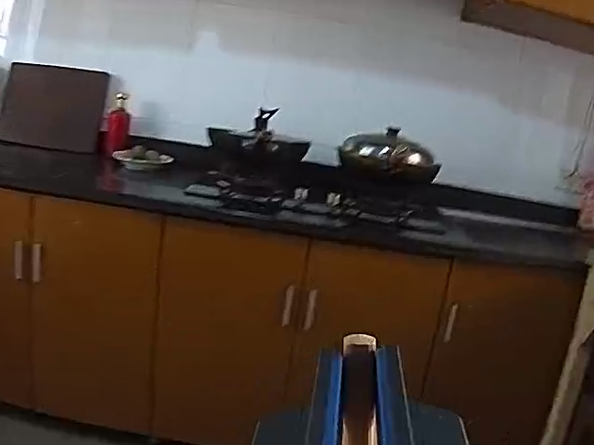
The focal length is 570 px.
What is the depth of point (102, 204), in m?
1.34
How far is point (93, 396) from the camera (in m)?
1.44
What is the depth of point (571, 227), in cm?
208.3
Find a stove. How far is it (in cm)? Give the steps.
Pixel: (263, 195)
Endpoints: (186, 187), (442, 220)
Size in the image = sqrt((442 - 186)^2 + (220 - 187)^2) = 258 px
True size: about 78.0 cm
Depth = focal length * true size / size in the image = 570 * 78.0 / 258 = 172.3 cm
